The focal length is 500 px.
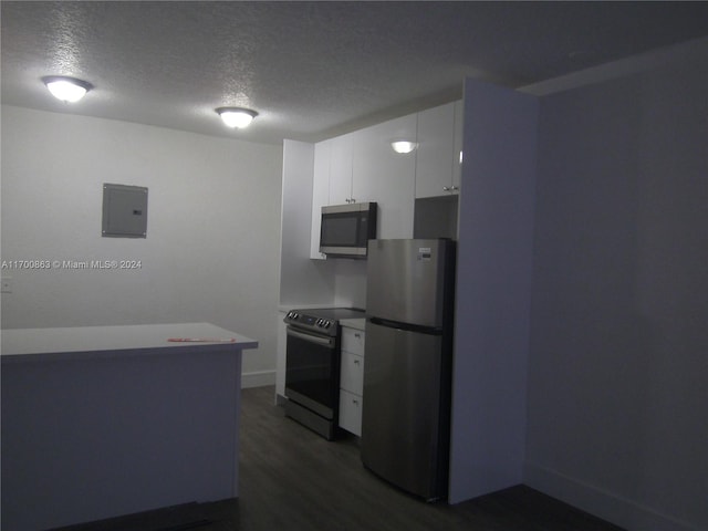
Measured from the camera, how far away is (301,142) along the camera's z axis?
4699 millimetres

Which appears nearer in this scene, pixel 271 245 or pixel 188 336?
pixel 188 336

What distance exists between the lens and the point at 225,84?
11.0 feet

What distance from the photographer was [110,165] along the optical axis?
4406 mm

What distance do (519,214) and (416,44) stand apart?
118 cm

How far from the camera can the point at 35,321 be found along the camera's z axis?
414 centimetres

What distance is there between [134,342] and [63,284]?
215 cm

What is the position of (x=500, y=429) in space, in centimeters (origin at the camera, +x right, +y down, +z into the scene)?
(89, 99, 305)

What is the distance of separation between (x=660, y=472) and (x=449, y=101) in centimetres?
261

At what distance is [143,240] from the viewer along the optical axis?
4.59 m

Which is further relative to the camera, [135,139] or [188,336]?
[135,139]

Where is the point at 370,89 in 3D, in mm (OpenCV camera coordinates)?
(107, -1179, 3373)

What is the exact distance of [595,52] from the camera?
2662 mm

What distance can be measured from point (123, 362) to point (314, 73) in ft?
6.51

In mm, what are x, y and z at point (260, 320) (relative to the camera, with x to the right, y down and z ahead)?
(-969, 568, 5234)

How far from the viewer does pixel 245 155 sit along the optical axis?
512 cm

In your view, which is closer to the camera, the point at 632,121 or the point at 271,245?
the point at 632,121

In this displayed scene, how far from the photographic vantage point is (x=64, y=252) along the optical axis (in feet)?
13.9

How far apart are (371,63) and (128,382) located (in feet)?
7.14

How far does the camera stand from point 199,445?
2758 millimetres

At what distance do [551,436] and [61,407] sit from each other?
2686mm
